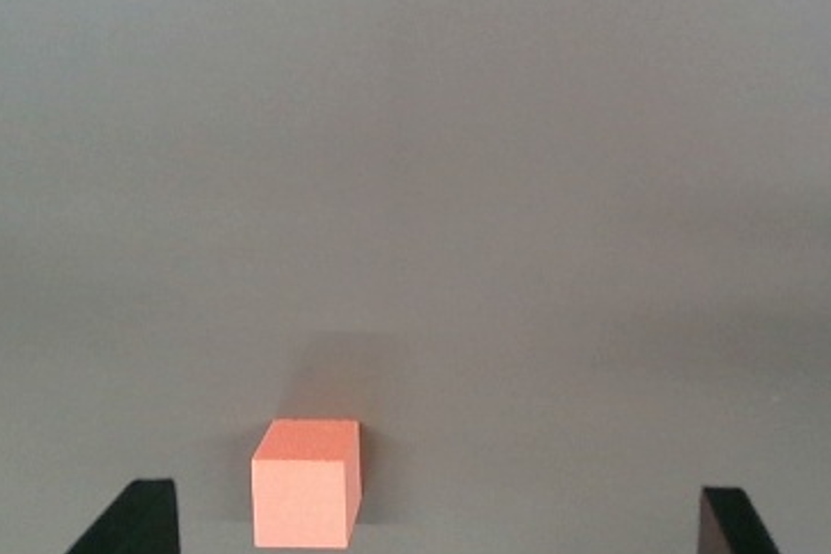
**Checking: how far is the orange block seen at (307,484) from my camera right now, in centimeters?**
56.6 centimeters.

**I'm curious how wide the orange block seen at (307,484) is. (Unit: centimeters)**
7.2 centimeters.

